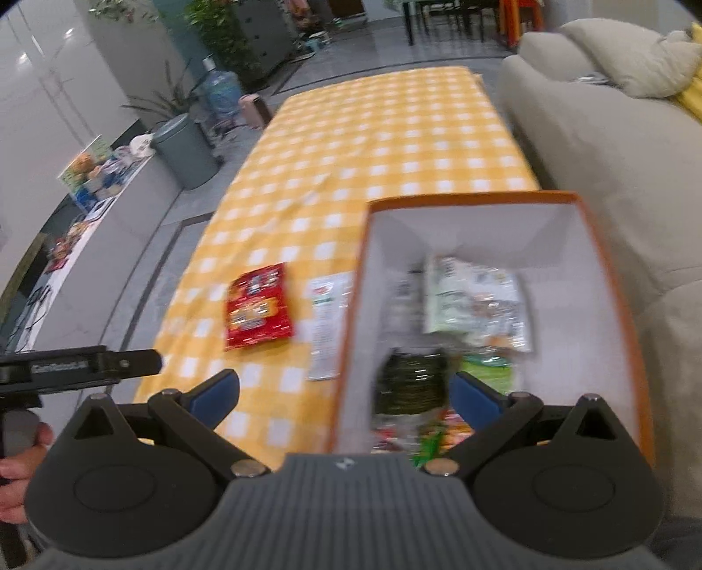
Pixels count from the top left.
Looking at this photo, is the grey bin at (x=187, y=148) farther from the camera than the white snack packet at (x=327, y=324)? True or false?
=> True
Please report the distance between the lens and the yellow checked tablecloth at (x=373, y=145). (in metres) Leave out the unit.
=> 0.592
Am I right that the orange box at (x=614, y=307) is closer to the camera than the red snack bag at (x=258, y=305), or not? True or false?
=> True
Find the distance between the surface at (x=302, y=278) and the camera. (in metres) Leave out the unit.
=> 0.438
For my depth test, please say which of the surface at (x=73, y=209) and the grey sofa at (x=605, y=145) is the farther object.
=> surface at (x=73, y=209)
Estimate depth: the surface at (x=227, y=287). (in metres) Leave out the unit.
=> 0.473
